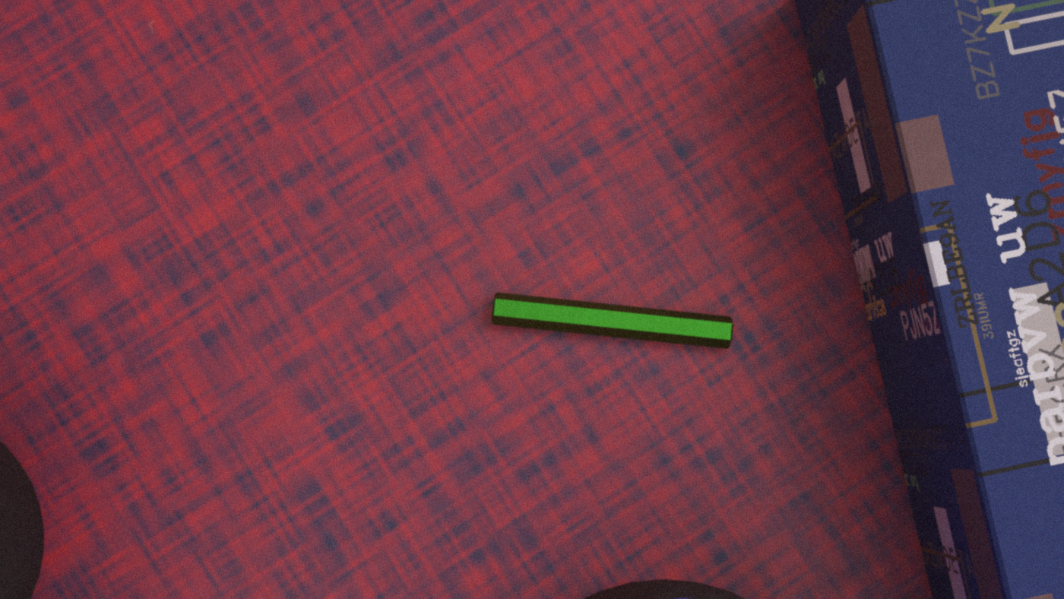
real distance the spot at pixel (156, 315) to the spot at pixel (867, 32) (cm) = 18
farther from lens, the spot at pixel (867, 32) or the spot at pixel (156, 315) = spot at pixel (156, 315)
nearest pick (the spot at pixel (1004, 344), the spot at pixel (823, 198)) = spot at pixel (1004, 344)
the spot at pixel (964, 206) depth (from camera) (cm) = 28
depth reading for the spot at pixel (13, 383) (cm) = 34
